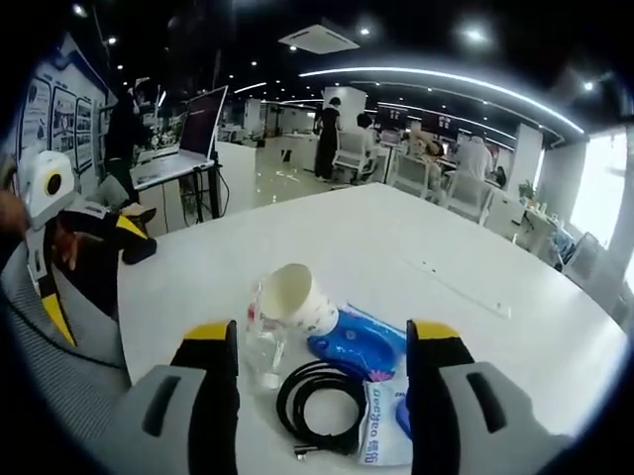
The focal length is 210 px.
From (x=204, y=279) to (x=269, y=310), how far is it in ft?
0.67

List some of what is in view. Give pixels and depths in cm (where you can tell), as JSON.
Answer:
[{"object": "tipped paper cup", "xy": [296, 298], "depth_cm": 20.6}, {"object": "white wipes packet", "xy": [381, 430]}, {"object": "clear plastic bottle", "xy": [260, 340]}, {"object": "blue pouch", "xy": [359, 340], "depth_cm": 25.1}, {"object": "coiled black cable", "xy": [322, 400]}, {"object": "white table", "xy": [467, 248], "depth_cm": 55.4}]

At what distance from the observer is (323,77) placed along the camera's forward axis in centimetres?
467.1

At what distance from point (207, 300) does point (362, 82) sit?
624.5 centimetres

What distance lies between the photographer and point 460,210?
1.76m

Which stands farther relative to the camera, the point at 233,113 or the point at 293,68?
the point at 233,113

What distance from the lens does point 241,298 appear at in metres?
0.32

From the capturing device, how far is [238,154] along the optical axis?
179.8cm

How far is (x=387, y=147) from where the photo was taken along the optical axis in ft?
10.59

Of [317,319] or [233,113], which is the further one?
[233,113]

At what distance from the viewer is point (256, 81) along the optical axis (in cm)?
468.2

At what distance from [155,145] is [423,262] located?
8.054 ft

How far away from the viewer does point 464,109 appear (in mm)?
3690

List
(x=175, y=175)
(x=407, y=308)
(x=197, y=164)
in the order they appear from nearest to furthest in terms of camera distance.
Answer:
(x=407, y=308) < (x=175, y=175) < (x=197, y=164)

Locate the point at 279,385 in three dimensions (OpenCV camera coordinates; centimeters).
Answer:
(-4.9, 18.3, 19.9)

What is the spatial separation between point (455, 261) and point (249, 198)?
1985 mm

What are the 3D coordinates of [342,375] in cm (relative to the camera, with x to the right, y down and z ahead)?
(2.7, 17.8, 21.6)

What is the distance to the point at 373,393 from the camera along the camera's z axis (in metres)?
0.17
